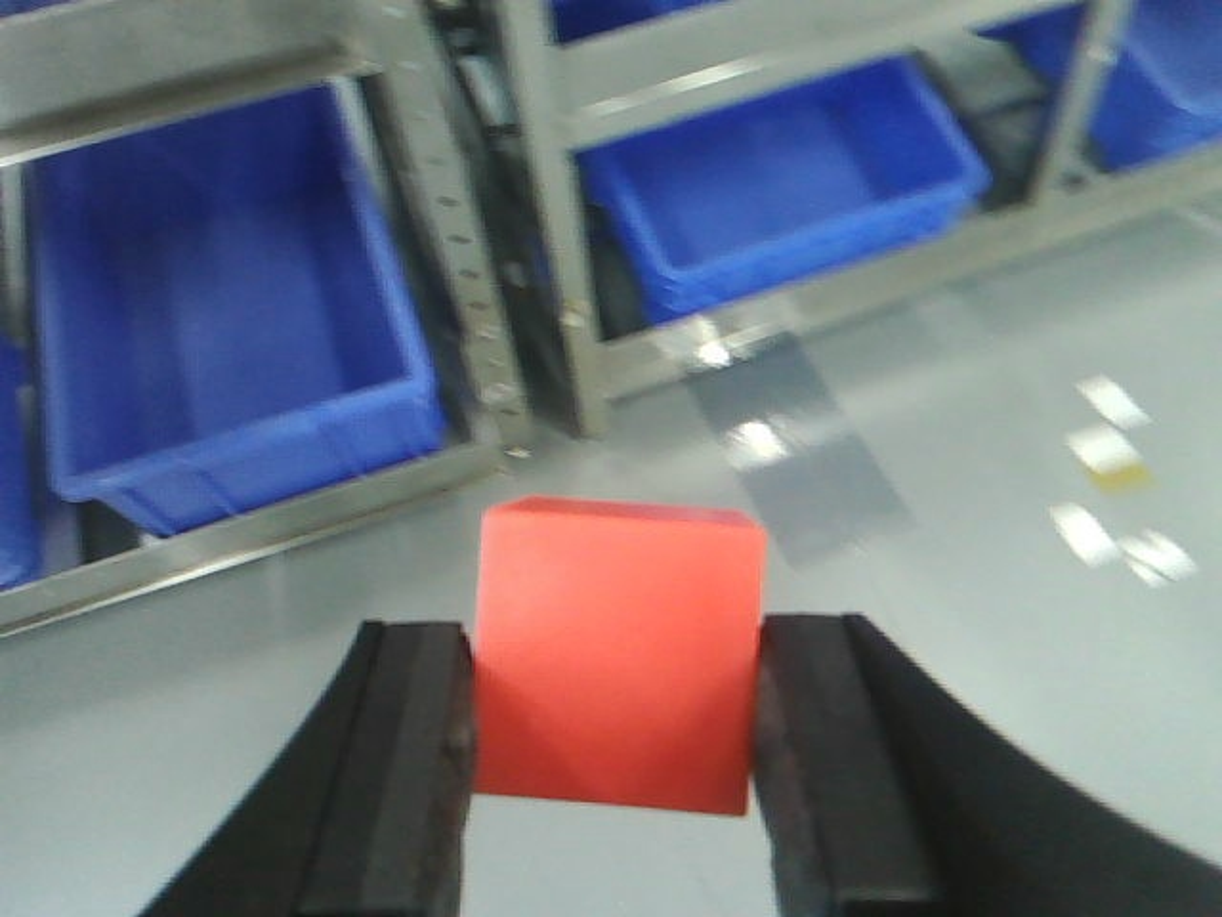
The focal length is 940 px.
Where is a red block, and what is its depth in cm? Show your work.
Location: (617, 625)
Edge pixels: (605, 801), (626, 505)
Size in pixels = √((626 - 605)² + (801 - 505)²) = 297 px
True size ≈ 3.6 cm
Depth = focal length × true size / size in pixels = 940 × 3.6 / 297 = 11.4 cm
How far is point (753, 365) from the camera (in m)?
1.325
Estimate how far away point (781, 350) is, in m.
1.355
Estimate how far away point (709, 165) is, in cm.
144.8
